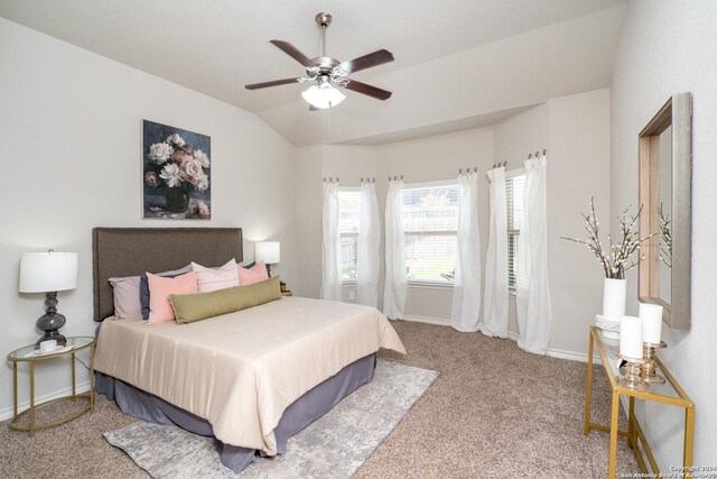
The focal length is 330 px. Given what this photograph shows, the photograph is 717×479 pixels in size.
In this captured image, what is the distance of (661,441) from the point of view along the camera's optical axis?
1550 mm

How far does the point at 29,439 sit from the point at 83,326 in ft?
3.00

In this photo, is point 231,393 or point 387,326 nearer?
point 231,393

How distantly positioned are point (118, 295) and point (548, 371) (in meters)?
3.97

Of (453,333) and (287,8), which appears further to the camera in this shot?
(453,333)

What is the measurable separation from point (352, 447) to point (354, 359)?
2.28 feet

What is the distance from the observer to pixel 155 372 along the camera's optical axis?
88.7 inches

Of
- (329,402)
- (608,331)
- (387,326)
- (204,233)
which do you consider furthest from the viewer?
(204,233)

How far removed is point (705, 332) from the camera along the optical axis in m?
1.15

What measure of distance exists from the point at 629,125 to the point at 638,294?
1264 millimetres

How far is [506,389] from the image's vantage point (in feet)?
9.15

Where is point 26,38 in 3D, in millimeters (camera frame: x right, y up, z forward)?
(-2590, 1563, 2562)

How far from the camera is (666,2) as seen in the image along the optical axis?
1.63m

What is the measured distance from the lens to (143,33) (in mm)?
2742

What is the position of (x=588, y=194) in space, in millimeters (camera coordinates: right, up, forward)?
(2361, 460, 3371)

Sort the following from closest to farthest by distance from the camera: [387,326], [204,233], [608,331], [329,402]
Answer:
[608,331], [329,402], [387,326], [204,233]

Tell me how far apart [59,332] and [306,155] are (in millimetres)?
3642

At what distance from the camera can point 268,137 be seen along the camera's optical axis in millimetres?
4754

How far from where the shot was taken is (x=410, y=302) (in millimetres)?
5020

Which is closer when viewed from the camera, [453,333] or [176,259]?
[176,259]

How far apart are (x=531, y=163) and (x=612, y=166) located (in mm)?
730

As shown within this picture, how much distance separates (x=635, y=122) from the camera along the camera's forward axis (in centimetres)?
216

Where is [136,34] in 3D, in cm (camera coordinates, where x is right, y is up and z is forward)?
(-186, 171, 275)
